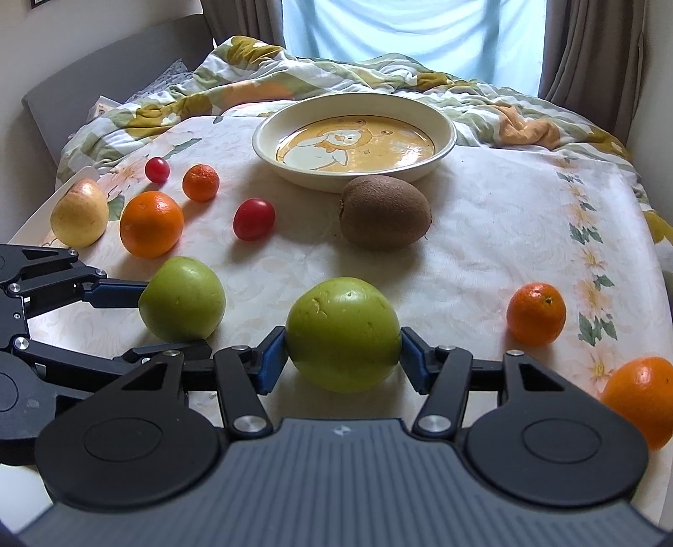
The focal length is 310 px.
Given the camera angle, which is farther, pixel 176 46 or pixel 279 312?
pixel 176 46

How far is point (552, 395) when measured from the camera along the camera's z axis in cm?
5.7

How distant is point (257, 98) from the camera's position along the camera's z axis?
33.44 inches

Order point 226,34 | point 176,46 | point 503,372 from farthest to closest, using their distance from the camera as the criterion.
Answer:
point 226,34, point 176,46, point 503,372

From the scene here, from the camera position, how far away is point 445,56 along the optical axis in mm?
1143

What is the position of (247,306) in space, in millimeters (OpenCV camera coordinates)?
(-58, 28, 187)

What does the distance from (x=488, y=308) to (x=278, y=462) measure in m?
0.16

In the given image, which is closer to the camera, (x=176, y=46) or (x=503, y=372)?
(x=503, y=372)

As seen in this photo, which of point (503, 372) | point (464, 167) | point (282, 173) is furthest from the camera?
point (464, 167)

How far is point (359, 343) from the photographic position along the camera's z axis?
0.11 m

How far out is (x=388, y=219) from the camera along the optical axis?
191mm

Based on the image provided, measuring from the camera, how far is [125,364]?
10.1 centimetres

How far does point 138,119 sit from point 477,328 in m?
1.10

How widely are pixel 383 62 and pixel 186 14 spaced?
1.11 meters

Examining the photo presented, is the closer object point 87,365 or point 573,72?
point 87,365

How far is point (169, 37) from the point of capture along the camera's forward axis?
1060 mm

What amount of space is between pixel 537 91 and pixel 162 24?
1.79 metres

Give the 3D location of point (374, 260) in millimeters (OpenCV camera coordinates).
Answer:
(22, 0, 204)

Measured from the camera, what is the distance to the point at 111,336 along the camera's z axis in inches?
6.80

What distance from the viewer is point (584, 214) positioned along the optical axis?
8.69 inches

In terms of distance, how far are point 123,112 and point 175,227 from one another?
3.125ft

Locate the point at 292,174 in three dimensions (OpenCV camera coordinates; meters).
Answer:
(-0.037, -0.066, 0.232)

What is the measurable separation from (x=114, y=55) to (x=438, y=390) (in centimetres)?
155.4
